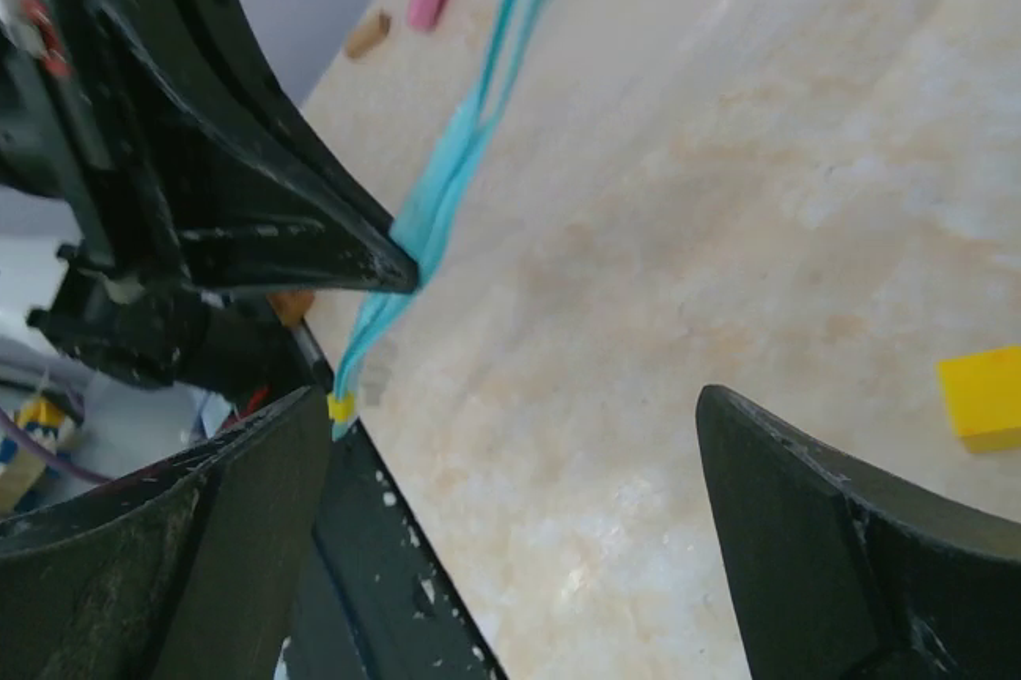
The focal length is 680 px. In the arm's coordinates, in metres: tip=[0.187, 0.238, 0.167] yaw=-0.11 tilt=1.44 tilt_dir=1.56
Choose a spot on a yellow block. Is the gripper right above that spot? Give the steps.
Yellow block: at (990, 384)
Where the gripper would land: (772, 530)
Offset right in the image ≈ 0.084 m
Offset up in the image ≈ 0.026 m
Image right, in the arm's axes = (cos(yaw), sin(yaw)) = (cos(-0.11), sin(-0.11)) = (0.994, -0.110)
Image up, in the arm's axes = (-sin(yaw), cos(yaw)) = (0.110, 0.994)
Move = offset right * image right + offset up * image up = 0.084 * (0.994, -0.110) + 0.026 * (0.110, 0.994) = (0.086, 0.017) m
Goal = tip + move = (0.187, 0.238) + (0.086, 0.017) = (0.273, 0.255) m
Distance to move = sqrt(0.086^2 + 0.017^2) = 0.088 m
Lined up (within 0.02 m)? 0.088 >= 0.02, so no
